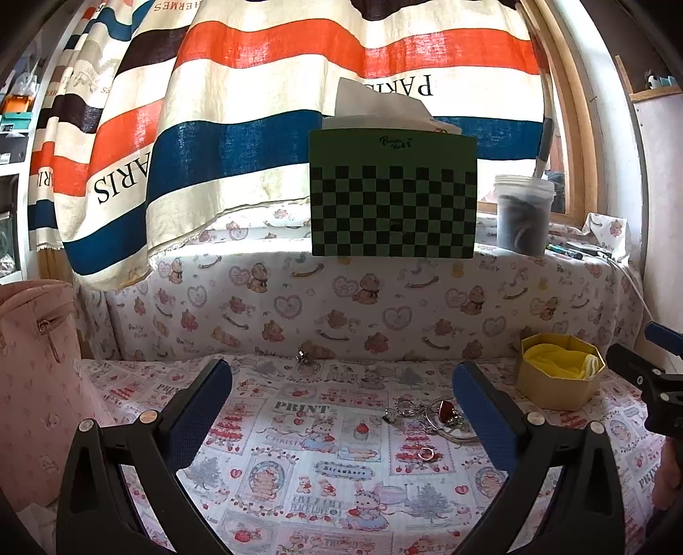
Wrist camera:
The spot at [173, 243] has a depth from the camera of 20.0 centimetres.
The spot at [328, 480] has a depth from the camera of 15.6 centimetres.
The spot at [273, 445] is at a depth of 18.9 centimetres.
